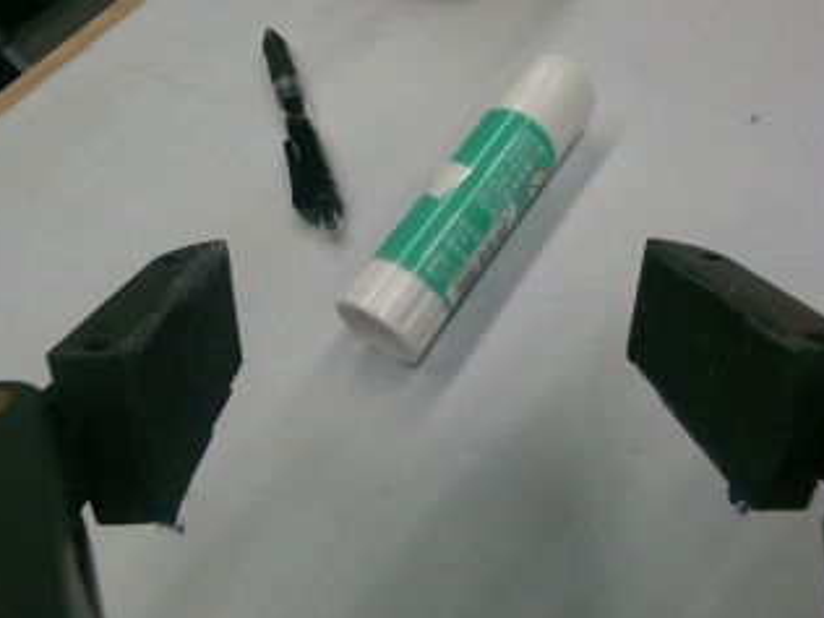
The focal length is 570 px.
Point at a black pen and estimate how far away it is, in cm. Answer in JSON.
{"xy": [298, 129], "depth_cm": 21.1}
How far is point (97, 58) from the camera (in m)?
0.33
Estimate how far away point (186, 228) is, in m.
0.21
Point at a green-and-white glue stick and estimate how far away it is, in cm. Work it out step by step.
Position in the image: (468, 207)
Edges: (436, 178), (510, 231)
Size in the image = √((510 − 436)² + (231 − 178)²) = 91 px
True size ≈ 2.5 cm
Distance = focal length × true size / size in the image = 570 × 2.5 / 91 = 15.7 cm
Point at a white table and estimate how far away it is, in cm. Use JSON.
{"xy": [700, 118], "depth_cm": 16.7}
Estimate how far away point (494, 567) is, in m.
0.12
